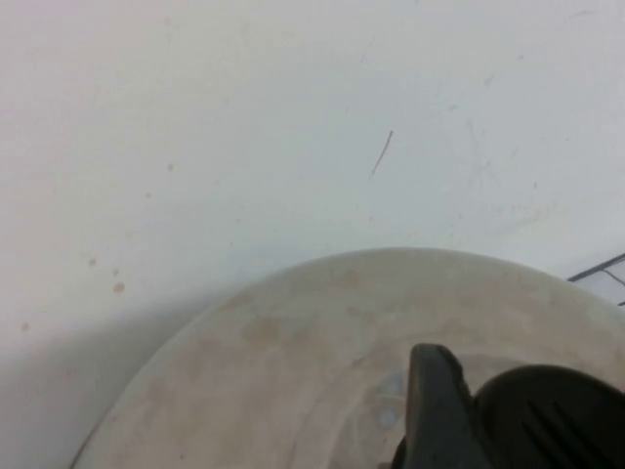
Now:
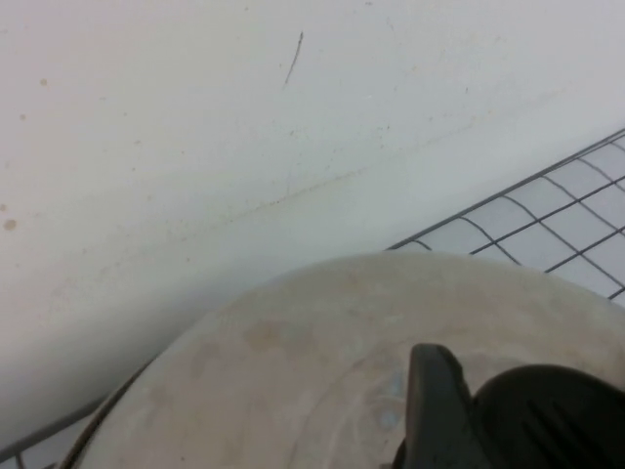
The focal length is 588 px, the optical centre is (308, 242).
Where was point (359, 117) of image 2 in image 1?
[433, 207]
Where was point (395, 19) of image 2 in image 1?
[474, 120]
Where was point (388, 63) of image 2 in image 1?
[464, 159]
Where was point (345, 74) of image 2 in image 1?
[424, 168]
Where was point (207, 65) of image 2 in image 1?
[306, 157]
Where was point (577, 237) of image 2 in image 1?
out of view
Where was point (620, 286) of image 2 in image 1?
out of view
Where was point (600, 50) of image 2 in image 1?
out of view
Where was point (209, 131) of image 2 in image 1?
[299, 214]
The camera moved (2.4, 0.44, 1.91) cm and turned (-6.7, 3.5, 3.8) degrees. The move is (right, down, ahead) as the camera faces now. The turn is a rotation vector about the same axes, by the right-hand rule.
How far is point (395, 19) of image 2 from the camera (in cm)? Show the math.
Match in image 1: (474, 120)
Lens distortion: small
Without the rotation = (474, 120) rotated by (6.7, -3.5, -3.8) degrees = (430, 39)
Disparity in x = 430 - 395 = 35 px
Pixels from centre = 430 - 308 = 122 px
Depth = (focal length × move right - pixels from centre × move ahead) / disparity = (588 × 2.4 - 122 × 1.91) / 35 = (1411.2 - 233.02) / 35 = 1178.18 / 35 = 33.7 cm
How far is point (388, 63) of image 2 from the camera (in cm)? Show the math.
Match in image 1: (464, 159)
Lens distortion: small
Without the rotation = (464, 159) rotated by (6.7, -3.5, -3.8) degrees = (421, 80)
Disparity in x = 421 - 388 = 33 px
Pixels from centre = 421 - 308 = 113 px
Depth = (focal length × move right - pixels from centre × move ahead) / disparity = (588 × 2.4 - 113 × 1.91) / 33 = (1411.2 - 215.83) / 33 = 1195.37 / 33 = 36.2 cm
